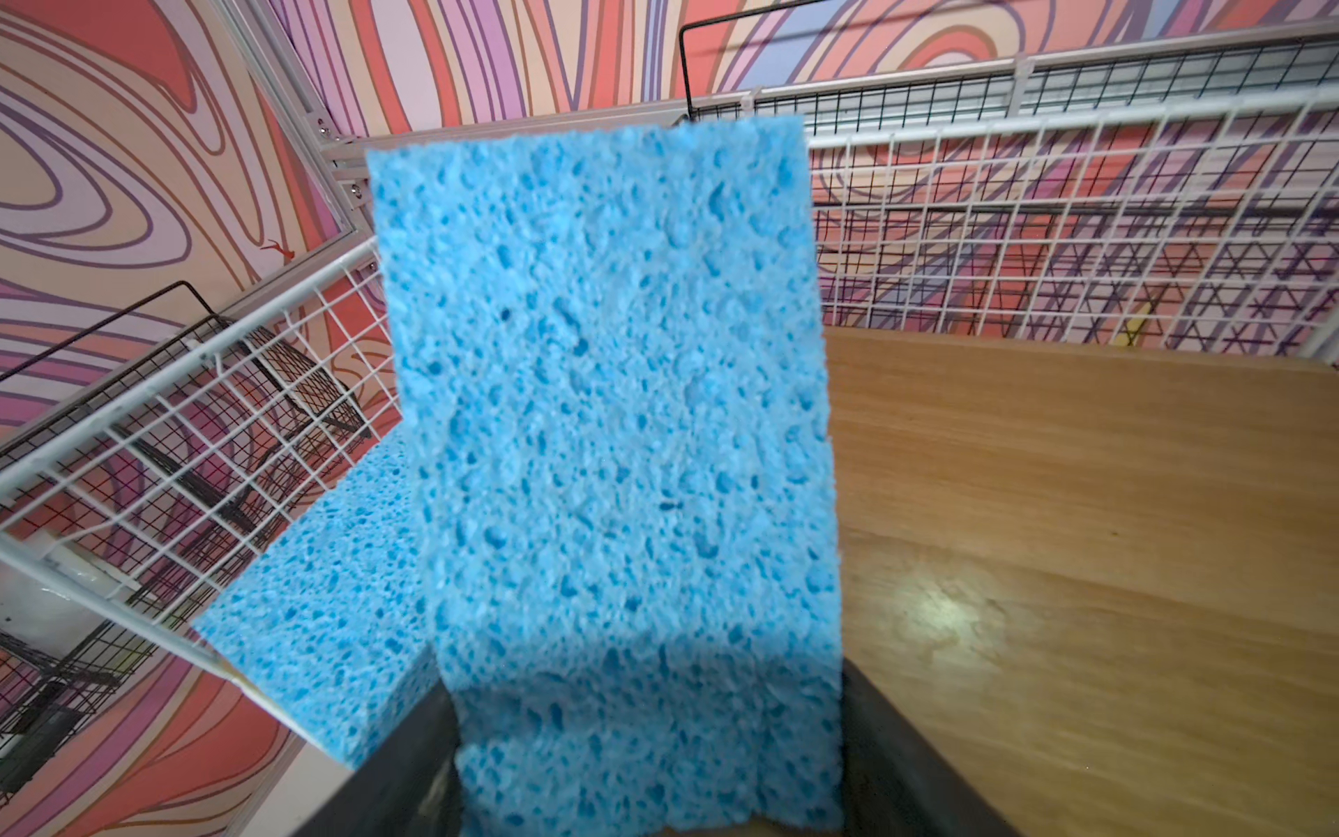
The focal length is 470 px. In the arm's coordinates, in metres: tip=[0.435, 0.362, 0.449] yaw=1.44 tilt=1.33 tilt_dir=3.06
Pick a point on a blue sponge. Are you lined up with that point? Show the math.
Blue sponge: pixel (616, 434)
Going straight down, the gripper lands at: (638, 683)
Error right in the picture: about 0.008 m (measured parallel to the ground, though from here the point appears left of the landing spot)
Error up in the picture: about 0.011 m
Picture right, in the arm's axes = (cos(yaw), sin(yaw)) = (cos(1.44), sin(1.44)) = (0.130, 0.991)
Picture up, in the arm's axes = (-sin(yaw), cos(yaw)) = (-0.991, 0.130)
Move = error right * picture right + error up * picture up = 0.008 * (0.130, 0.991) + 0.011 * (-0.991, 0.130) = (-0.010, 0.009) m
New position = tip + move = (0.435, 0.362) + (-0.010, 0.009) = (0.425, 0.371) m
Distance to move = sqrt((-0.010)^2 + 0.009^2) = 0.013 m
Lined up (within 0.02 m)? 0.013 < 0.02, so yes
